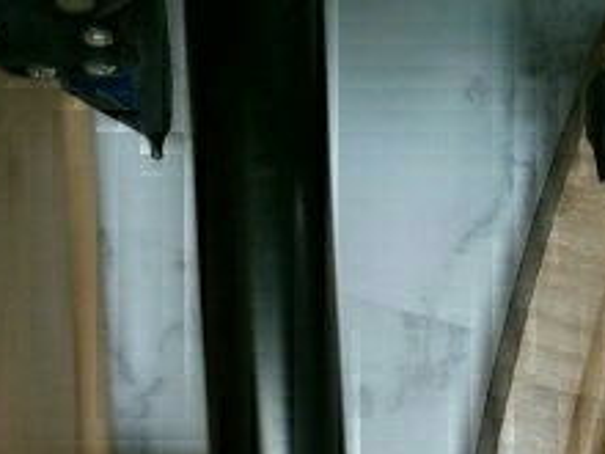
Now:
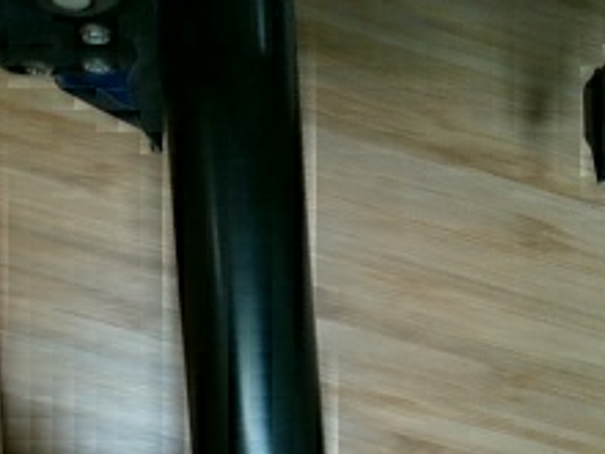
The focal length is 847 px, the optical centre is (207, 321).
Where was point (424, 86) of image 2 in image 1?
out of view
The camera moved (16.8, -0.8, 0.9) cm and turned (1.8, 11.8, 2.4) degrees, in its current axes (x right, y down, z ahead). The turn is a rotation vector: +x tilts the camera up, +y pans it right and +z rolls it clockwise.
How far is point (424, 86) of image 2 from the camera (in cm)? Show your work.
Match in image 1: out of view, so can't triangulate
Depth by eye ≈ 20.9 cm
